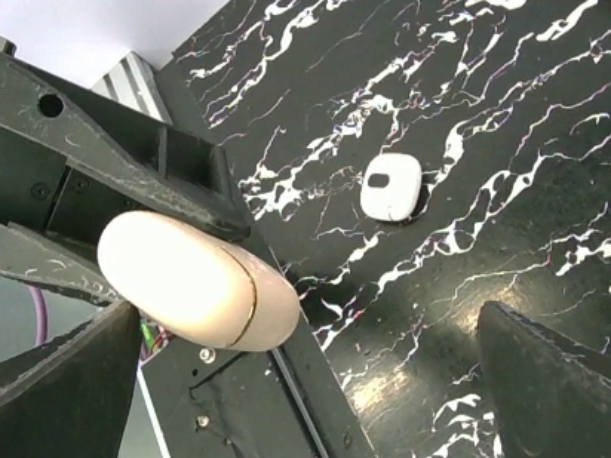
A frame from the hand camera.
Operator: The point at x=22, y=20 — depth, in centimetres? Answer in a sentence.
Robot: In this image, the depth of the point at x=22, y=20 is roughly 61.7 centimetres.
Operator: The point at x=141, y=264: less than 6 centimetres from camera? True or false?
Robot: False
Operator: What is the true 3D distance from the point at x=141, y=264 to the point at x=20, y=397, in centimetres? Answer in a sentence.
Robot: From the point at x=141, y=264 to the point at x=20, y=397 it is 6.0 centimetres.
